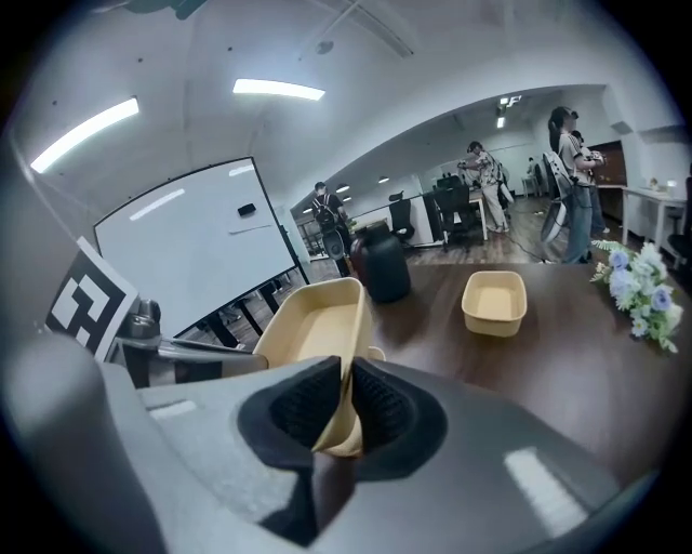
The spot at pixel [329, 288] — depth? ~18.5 centimetres
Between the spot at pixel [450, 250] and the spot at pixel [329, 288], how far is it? ~273.5 centimetres
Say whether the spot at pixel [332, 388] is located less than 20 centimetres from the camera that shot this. yes
